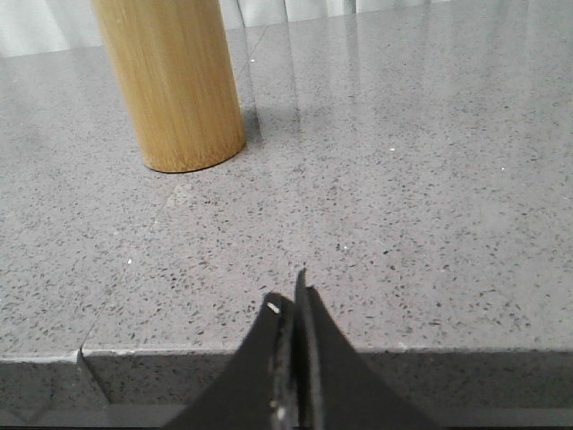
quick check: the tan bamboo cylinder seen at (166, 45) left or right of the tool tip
left

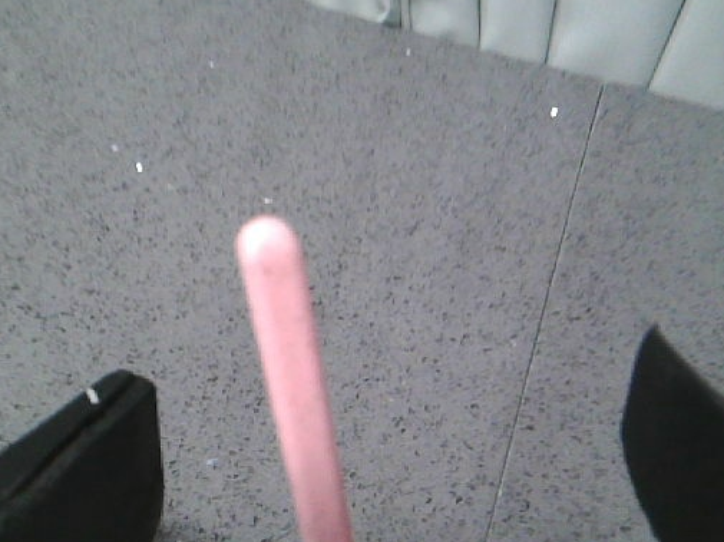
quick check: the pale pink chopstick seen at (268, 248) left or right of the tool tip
left

